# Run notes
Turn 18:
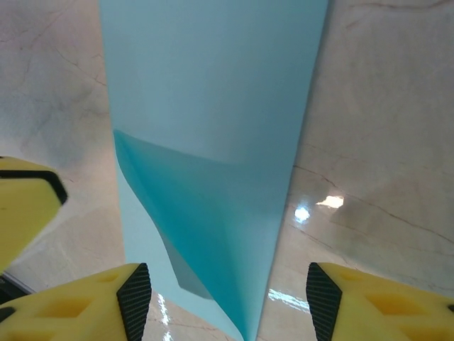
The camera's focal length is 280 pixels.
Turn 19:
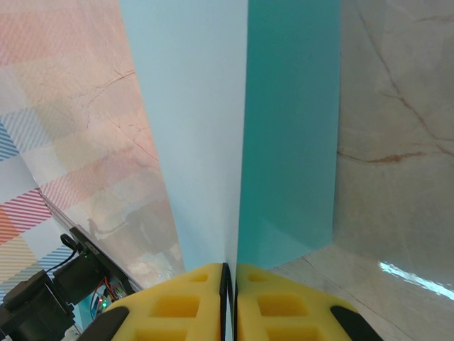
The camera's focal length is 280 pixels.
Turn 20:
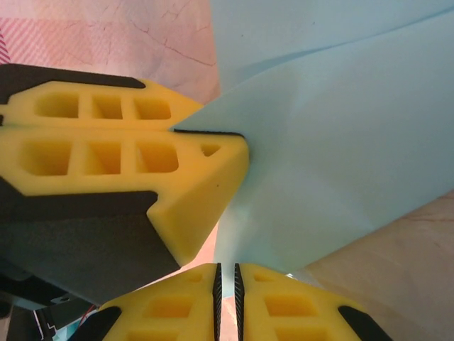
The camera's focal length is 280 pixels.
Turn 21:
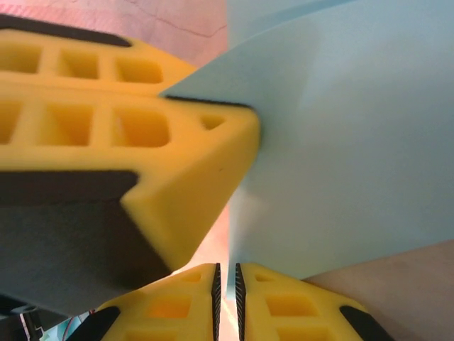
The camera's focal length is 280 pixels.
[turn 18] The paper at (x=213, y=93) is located 6.6 centimetres from the end effector's fingertips.
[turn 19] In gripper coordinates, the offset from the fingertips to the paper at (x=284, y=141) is 1.6 centimetres to the right, 4.4 centimetres up and 1.0 centimetres forward.
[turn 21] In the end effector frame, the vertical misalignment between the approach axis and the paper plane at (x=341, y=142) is 5.2 centimetres up.
